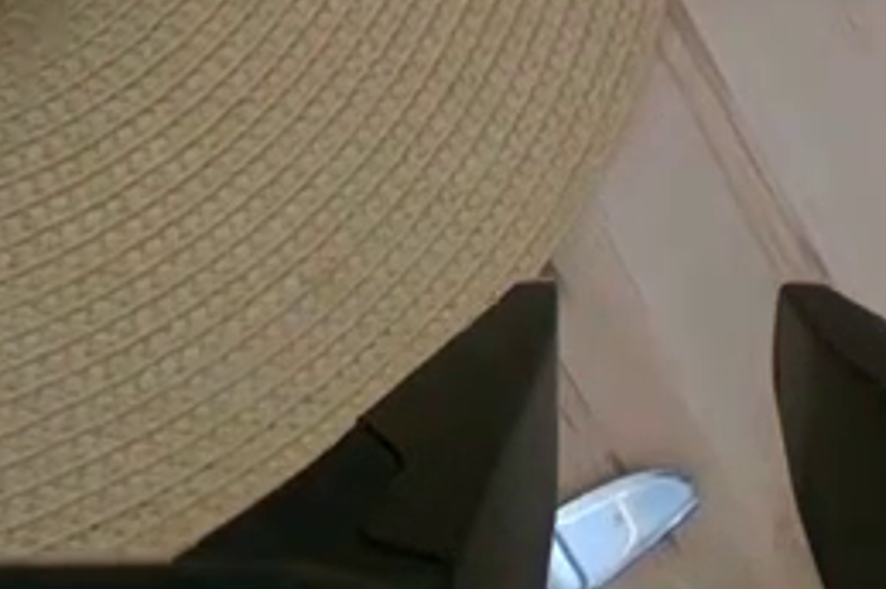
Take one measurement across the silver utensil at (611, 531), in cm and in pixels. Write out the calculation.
Real size ≈ 1.8 cm
Edge pixels: (581, 493), (634, 561)
Size in the image = √((634 - 581)² + (561 - 493)²) = 86 px
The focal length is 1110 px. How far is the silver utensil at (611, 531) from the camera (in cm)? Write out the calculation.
Distance = focal length × real size / size in the image = 1110 × 1.8 / 86 = 23.2 cm
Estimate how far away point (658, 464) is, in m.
0.230
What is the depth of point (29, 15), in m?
0.204
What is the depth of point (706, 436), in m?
0.235
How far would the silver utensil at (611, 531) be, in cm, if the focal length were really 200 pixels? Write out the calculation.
Distance = focal length × real size / size in the image = 200 × 1.8 / 86 = 4.2 cm
